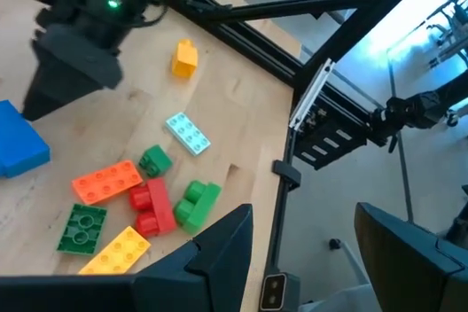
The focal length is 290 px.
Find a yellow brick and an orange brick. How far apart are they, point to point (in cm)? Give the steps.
Yellow brick: at (118, 256), depth ≈ 29.0 cm
Orange brick: at (102, 184), depth ≈ 31.0 cm
Offset in the image plane ≈ 7.7 cm
Depth offset = 31.0 − 29.0 = 2.0 cm
Total distance = √(offset in the image plane² + depth offset²) = √(7.7² + 2.0²) = 8.0 cm
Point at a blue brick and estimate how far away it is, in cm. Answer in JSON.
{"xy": [19, 151], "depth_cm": 27.1}
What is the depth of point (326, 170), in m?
1.889
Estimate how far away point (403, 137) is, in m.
2.769
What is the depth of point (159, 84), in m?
0.430
